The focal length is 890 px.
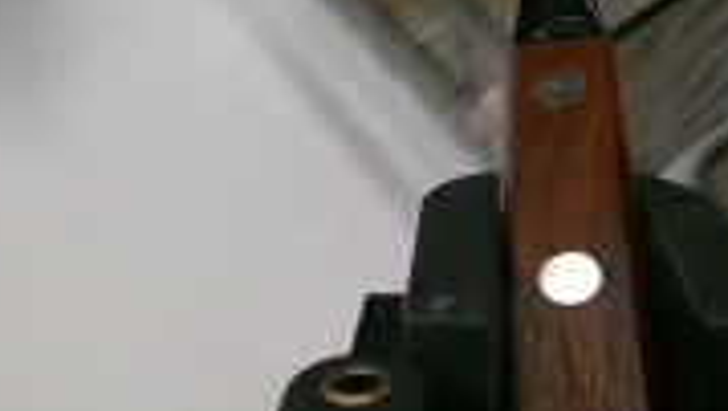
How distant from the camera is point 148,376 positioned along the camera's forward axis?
25.8 centimetres

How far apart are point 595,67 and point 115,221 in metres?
0.21

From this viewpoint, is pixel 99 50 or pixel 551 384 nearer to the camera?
pixel 551 384

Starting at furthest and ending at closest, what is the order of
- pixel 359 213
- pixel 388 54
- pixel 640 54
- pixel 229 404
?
pixel 388 54 > pixel 359 213 > pixel 229 404 > pixel 640 54

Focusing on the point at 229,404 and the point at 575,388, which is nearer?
the point at 575,388

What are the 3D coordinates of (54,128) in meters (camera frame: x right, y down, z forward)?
(-0.104, -0.027, 0.315)

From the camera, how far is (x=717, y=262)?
0.08 m

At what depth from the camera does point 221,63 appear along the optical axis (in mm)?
314

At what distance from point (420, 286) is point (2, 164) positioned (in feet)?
0.86

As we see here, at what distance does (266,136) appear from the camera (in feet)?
0.96

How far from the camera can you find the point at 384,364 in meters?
0.07

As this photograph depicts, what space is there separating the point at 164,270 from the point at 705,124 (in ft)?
0.55

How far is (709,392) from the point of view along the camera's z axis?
0.07m

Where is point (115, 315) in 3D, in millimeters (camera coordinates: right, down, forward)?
(-71, 32, 270)

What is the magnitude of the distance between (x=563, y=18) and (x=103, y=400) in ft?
0.62

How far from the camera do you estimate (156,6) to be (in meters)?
0.34

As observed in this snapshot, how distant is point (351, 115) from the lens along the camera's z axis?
289mm

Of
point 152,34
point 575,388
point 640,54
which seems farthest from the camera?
point 152,34

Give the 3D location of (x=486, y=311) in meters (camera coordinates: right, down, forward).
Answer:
(0.011, 0.009, 0.076)

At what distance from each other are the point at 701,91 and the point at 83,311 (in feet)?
0.62

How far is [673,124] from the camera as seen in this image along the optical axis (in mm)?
236

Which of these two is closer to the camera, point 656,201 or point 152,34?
point 656,201

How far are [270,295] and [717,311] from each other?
0.20m
